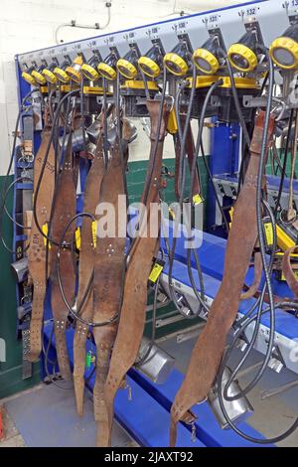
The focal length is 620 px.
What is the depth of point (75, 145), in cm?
223.0
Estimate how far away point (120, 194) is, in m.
1.900
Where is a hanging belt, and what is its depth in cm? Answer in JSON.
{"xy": [136, 280], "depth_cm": 181.6}
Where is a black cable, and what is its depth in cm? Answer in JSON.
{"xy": [268, 289], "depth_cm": 140.6}
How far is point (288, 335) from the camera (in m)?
1.571
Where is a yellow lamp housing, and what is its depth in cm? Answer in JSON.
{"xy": [244, 53], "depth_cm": 142.4}
